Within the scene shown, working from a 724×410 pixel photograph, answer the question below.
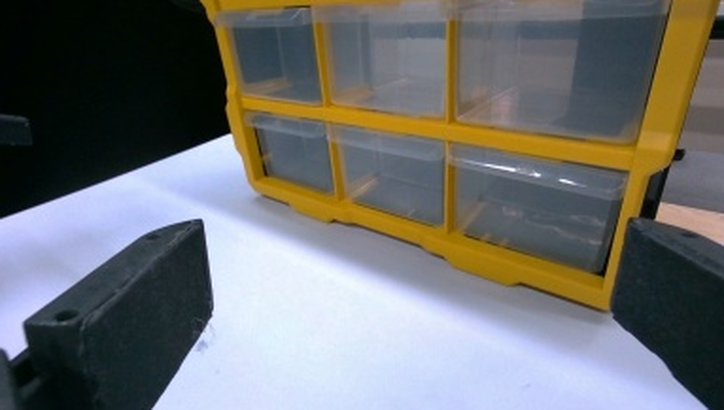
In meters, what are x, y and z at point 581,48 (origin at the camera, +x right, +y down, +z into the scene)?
(0.124, -0.088, 0.226)

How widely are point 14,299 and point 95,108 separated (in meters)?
1.054

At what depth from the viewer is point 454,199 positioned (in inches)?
12.82

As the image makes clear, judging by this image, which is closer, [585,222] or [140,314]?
[140,314]

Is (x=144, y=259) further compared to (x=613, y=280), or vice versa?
(x=613, y=280)

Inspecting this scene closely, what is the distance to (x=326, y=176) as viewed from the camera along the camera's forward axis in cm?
41.6

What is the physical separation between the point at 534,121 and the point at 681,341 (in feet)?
0.677

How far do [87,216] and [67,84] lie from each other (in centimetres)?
89.1

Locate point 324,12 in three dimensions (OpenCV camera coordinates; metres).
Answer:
(-0.029, -0.149, 0.319)

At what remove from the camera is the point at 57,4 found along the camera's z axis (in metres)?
1.114

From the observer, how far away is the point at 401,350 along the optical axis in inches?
10.60

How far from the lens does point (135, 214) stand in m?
0.486

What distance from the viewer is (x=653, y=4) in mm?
191

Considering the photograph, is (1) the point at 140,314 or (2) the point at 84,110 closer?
(1) the point at 140,314

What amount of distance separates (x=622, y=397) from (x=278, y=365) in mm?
204

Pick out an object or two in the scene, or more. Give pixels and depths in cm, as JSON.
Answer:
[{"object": "box", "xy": [465, 116], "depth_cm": 28.8}]

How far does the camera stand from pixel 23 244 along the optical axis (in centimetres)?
44.9

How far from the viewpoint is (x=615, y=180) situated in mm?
235
